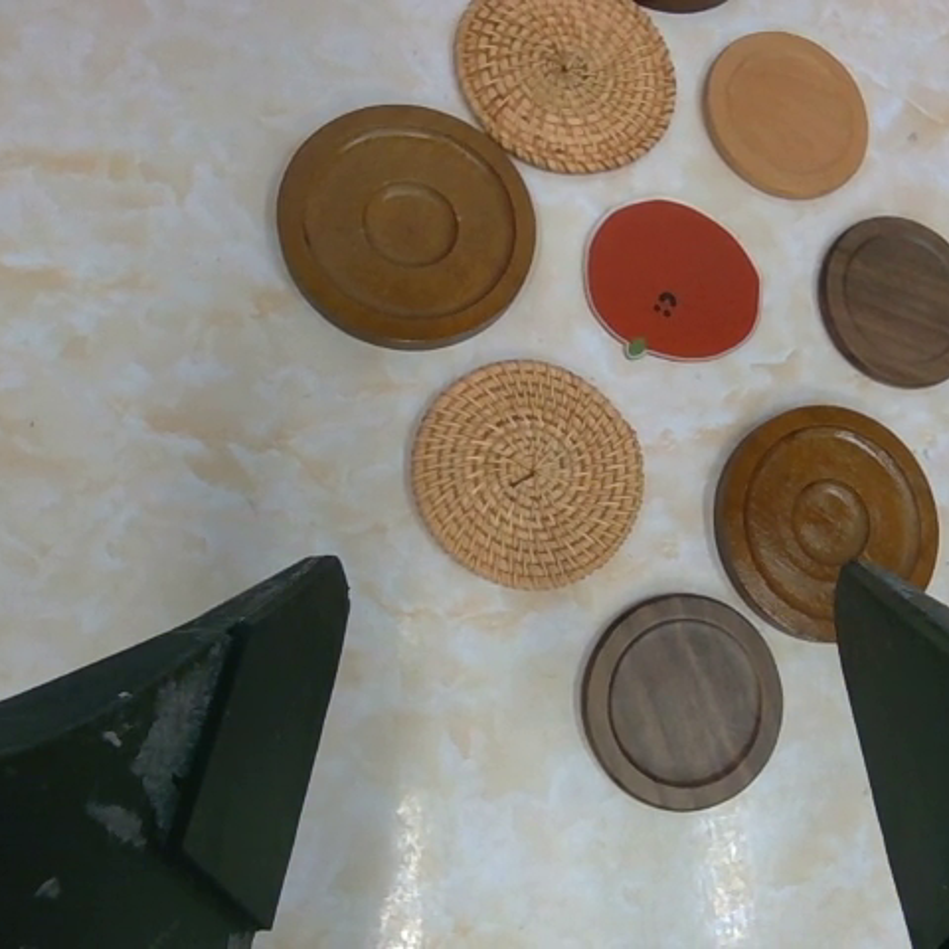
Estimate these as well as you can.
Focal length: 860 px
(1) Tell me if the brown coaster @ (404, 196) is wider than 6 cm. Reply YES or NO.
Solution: YES
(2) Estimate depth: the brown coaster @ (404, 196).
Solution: 37.1 cm
